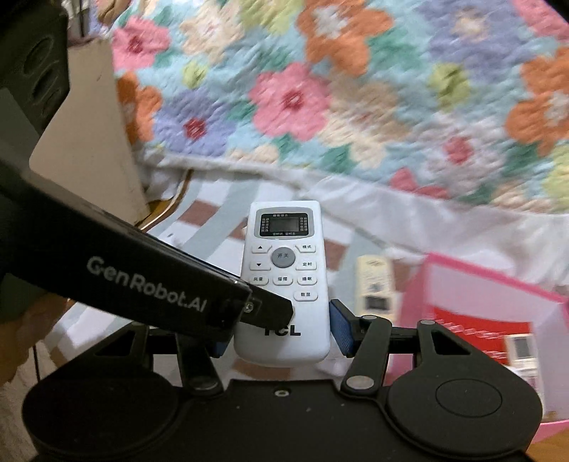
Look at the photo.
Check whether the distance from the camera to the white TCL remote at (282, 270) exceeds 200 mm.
No

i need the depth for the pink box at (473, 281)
28 cm

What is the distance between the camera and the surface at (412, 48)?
24 cm

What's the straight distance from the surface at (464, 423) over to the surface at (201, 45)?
57 cm

